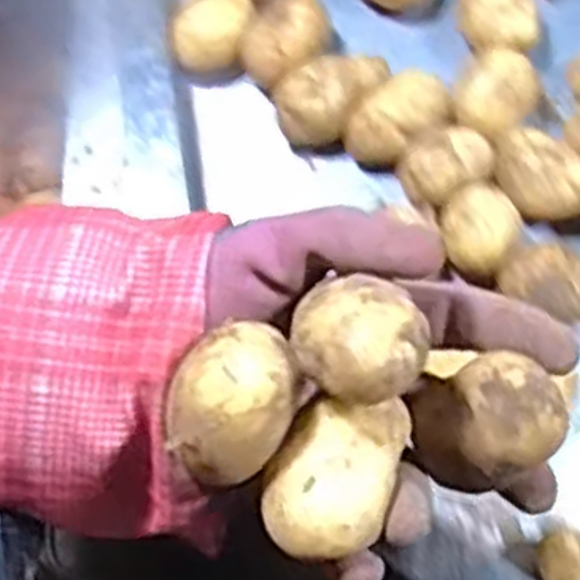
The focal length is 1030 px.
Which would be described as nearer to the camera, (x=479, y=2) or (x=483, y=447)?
(x=483, y=447)

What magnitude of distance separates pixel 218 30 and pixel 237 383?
275 mm

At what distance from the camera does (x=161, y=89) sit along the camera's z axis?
51.1 cm

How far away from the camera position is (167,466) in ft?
1.119

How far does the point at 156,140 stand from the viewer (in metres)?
0.509

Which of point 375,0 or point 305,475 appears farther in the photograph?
point 375,0

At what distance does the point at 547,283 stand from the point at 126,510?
0.684ft

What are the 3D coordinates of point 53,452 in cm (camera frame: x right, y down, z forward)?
(-7.5, 5.1, 33.7)

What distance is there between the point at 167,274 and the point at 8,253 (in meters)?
0.053

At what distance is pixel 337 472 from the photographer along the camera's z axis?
31.3 centimetres

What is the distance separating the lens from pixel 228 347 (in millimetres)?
312

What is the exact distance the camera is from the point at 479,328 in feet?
1.131

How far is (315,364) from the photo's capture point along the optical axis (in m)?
0.310

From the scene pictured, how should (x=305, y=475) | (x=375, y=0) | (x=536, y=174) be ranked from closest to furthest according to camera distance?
(x=305, y=475)
(x=536, y=174)
(x=375, y=0)

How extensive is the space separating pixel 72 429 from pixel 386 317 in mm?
109

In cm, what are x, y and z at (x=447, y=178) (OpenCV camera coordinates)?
(7.5, -5.3, 48.5)

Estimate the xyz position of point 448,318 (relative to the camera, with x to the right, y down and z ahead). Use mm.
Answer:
(55, 10, 353)

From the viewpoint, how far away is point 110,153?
1.791 feet

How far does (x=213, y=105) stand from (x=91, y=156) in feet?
1.208

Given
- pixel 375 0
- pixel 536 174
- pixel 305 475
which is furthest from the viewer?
pixel 375 0

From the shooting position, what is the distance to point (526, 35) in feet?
1.696

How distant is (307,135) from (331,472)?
0.803ft
